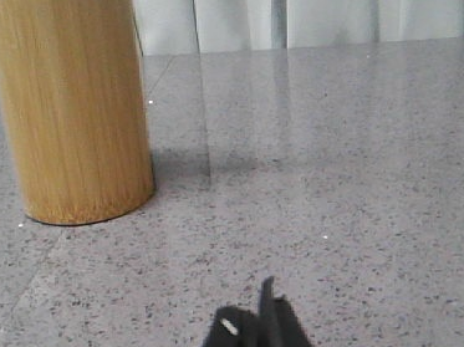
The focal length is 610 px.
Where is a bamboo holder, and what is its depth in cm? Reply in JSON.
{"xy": [61, 39], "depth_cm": 31.1}
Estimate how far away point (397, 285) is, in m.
0.28
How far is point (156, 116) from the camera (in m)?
0.54
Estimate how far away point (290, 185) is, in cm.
38.8
